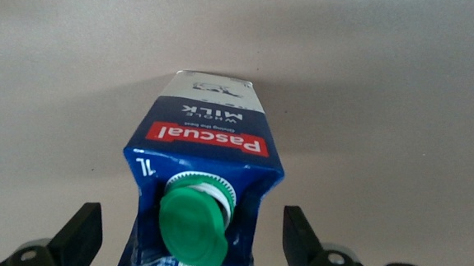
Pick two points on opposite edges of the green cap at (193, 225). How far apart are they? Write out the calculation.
Physical size ~ 2.5 cm
Edge pixels: (160, 227), (224, 225)
Size in pixels = sqrt((224 - 160)**2 + (227 - 225)**2) = 64 px
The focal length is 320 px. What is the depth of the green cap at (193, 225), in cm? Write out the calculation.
Distance = focal length * physical size / size in pixels = 320 * 2.5 / 64 = 12.5 cm
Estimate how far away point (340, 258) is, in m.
0.10
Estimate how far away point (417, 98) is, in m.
0.32
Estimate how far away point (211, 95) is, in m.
0.23
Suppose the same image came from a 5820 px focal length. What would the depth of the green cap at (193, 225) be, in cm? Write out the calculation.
Distance = focal length * physical size / size in pixels = 5820 * 2.5 / 64 = 227.3 cm
